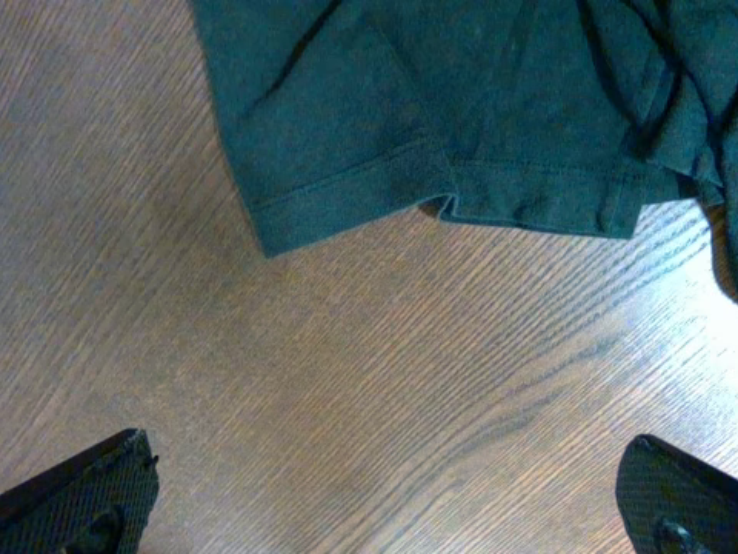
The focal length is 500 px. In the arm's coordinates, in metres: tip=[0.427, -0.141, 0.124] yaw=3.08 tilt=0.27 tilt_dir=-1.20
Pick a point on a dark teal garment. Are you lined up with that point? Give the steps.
Dark teal garment: at (546, 113)
Going straight down, the gripper lands at: (421, 299)
Error right in the image ≈ 0.048 m
Error up in the image ≈ 0.078 m
Image right, in the arm's axes = (cos(yaw), sin(yaw)) = (cos(3.08), sin(3.08)) = (-0.998, 0.062)
Image up, in the arm's axes = (-sin(yaw), cos(yaw)) = (-0.062, -0.998)
Move = error right × image right + error up × image up = 0.048 × (-0.998, 0.062) + 0.078 × (-0.062, -0.998) = (-0.053, -0.075) m
Target = tip + move = (0.427, -0.141) + (-0.053, -0.075) = (0.374, -0.216) m
Distance to move = √((-0.053)² + (-0.075)²) = 0.092 m
Lined up (within 0.02 m)? 0.092 ≥ 0.02, so no
